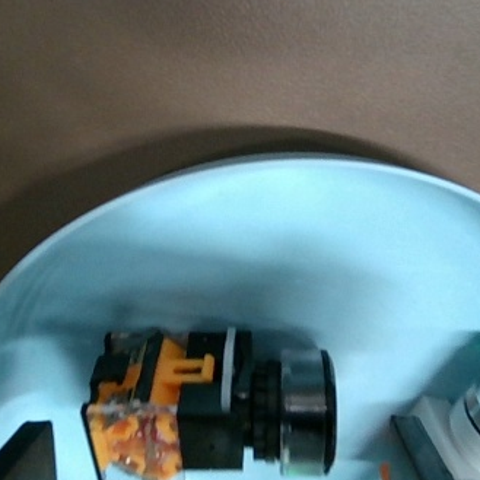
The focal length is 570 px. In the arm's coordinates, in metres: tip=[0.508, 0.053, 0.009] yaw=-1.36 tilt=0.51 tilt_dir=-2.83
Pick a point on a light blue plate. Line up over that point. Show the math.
Light blue plate: pixel (378, 264)
Where the gripper would land: (226, 430)
Offset right in the image ≈ 0.045 m
Offset up in the image ≈ 0.044 m
Image right, in the arm's axes = (cos(yaw), sin(yaw)) = (cos(-1.36), sin(-1.36)) = (0.209, -0.978)
Image up, in the arm's axes = (-sin(yaw), cos(yaw)) = (0.978, 0.209)
Move = offset right × image right + offset up × image up = 0.045 × (0.209, -0.978) + 0.044 × (0.978, 0.209) = (0.052, -0.035) m
New position = tip + move = (0.508, 0.053) + (0.052, -0.035) = (0.560, 0.018) m
Length of the move = √(0.052² + (-0.035)²) = 0.063 m
Lined up before the move (within 0.02 m)? 0.063 ≥ 0.02, so no
